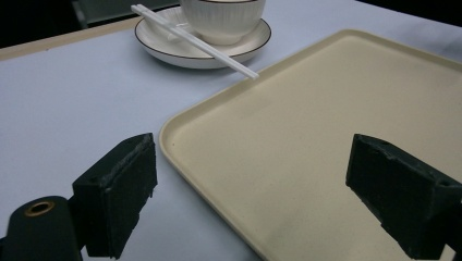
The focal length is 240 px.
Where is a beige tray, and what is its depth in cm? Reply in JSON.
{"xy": [255, 146], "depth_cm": 21.2}
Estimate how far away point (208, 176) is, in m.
0.186
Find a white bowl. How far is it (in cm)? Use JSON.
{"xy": [223, 19], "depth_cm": 28.0}
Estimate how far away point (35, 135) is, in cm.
21.5
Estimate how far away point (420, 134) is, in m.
0.232
